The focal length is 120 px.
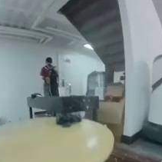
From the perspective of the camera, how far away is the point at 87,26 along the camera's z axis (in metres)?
2.757

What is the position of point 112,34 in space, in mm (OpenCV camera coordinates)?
(683, -1024, 2674)

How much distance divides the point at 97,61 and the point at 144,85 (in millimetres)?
3994

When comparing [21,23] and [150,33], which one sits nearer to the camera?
[150,33]

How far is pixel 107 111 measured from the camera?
136.3 cm

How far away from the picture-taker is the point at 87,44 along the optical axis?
13.696ft

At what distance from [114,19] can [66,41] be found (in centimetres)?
213.7

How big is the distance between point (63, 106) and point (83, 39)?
3275 millimetres

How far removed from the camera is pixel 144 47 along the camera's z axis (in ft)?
5.425

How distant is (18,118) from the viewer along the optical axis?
283.8 cm

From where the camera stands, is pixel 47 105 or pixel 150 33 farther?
pixel 150 33

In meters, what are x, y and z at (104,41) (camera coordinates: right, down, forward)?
(0.556, -0.931, 2.896)

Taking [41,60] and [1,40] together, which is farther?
[41,60]

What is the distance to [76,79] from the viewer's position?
449.0 cm

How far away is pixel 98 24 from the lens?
8.650 ft

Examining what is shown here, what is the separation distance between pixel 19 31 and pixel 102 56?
217.8 centimetres

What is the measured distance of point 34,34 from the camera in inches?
123.45
